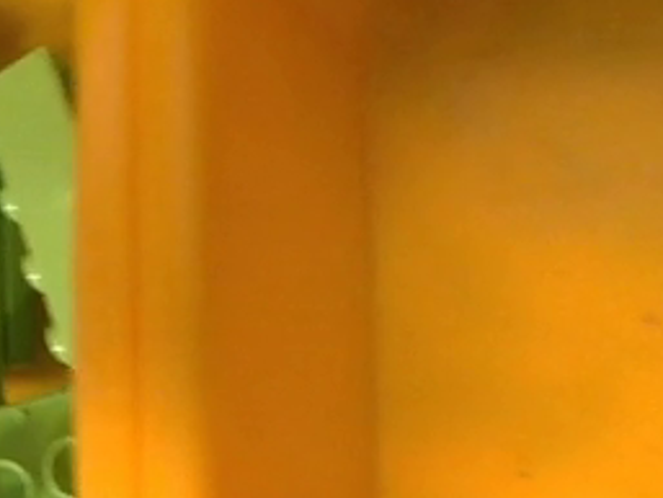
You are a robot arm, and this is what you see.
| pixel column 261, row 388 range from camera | 15.0 cm |
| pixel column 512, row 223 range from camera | 19.8 cm |
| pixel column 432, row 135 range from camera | 20.4 cm |
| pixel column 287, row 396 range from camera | 15.8 cm |
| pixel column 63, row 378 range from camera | 22.6 cm |
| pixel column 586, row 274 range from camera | 19.3 cm |
